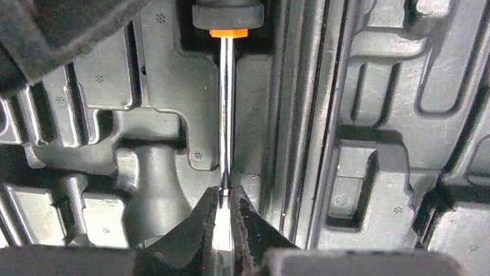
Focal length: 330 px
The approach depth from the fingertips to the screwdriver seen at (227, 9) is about 0.020 m.
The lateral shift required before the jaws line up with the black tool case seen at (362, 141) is 0.054 m right.
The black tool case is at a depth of 0.126 m.
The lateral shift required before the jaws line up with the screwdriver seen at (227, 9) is 0.001 m right.
